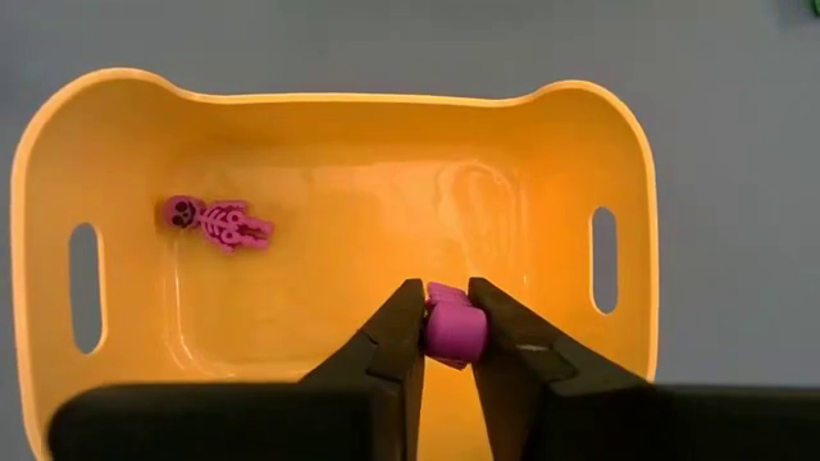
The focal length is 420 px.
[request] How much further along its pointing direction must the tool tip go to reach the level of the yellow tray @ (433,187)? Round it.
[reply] 2 in.
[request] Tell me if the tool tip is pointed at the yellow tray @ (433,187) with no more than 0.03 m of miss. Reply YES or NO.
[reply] YES
